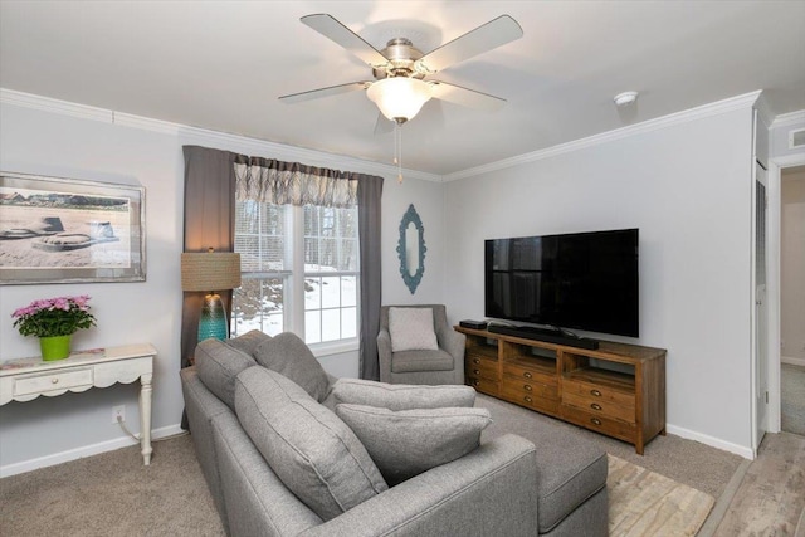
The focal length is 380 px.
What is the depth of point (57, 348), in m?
2.28
